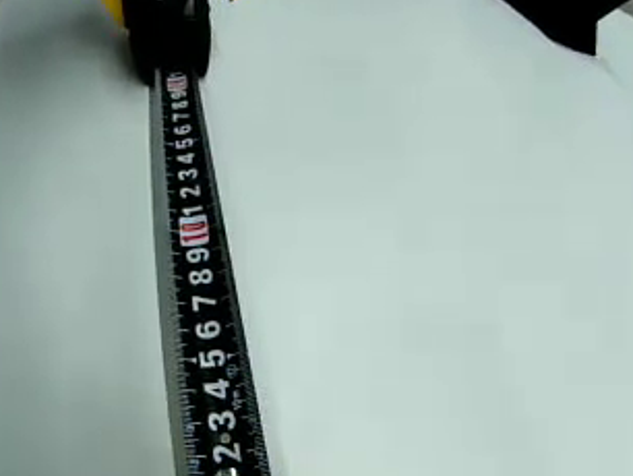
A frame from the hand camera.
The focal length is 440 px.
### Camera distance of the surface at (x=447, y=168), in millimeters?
Around 215 millimeters

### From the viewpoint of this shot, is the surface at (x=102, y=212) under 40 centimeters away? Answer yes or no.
Yes

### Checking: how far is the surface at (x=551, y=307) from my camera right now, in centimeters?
Around 18.0 centimeters

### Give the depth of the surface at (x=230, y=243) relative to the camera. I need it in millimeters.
Around 169 millimeters

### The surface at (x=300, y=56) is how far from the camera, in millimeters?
Around 252 millimeters

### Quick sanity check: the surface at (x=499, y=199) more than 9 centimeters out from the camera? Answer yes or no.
Yes

